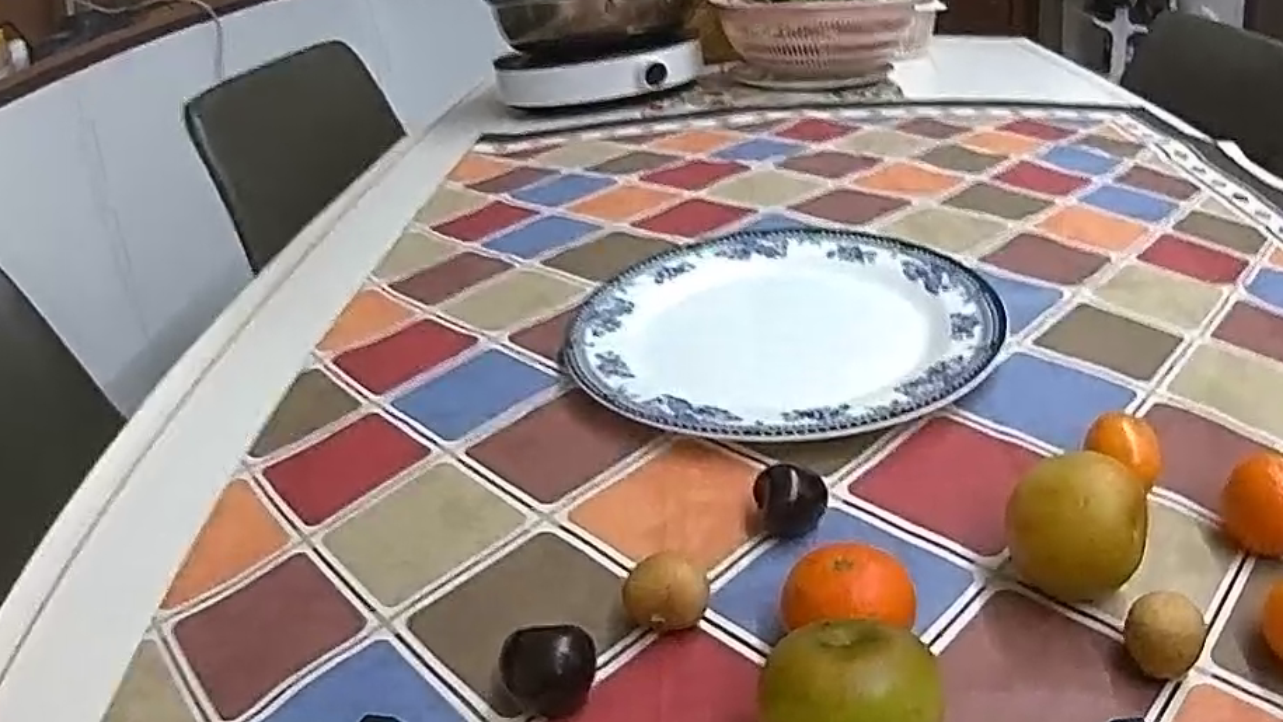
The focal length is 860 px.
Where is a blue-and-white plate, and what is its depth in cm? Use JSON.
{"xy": [804, 330], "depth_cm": 42.9}
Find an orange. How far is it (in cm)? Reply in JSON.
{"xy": [1271, 501], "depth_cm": 27.0}
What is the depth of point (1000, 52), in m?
1.106
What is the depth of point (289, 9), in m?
1.362
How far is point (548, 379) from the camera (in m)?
0.415
